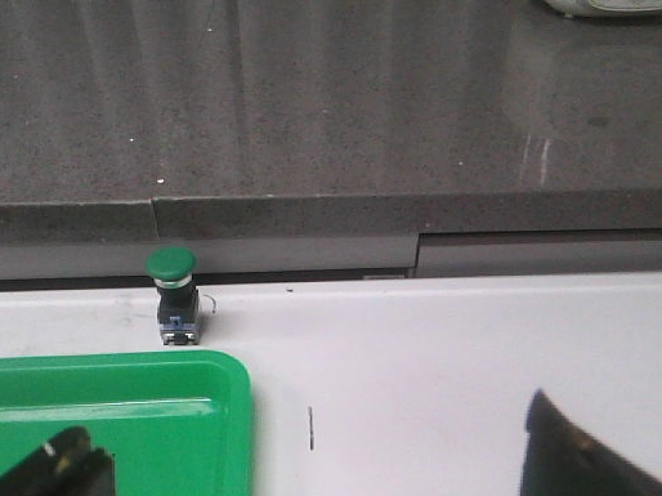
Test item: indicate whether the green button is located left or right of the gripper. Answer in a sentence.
The lateral correction needed for the green button is to the left.
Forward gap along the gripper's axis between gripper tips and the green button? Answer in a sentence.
The along-axis distance from the fingertips to the green button works out to 36.2 cm.
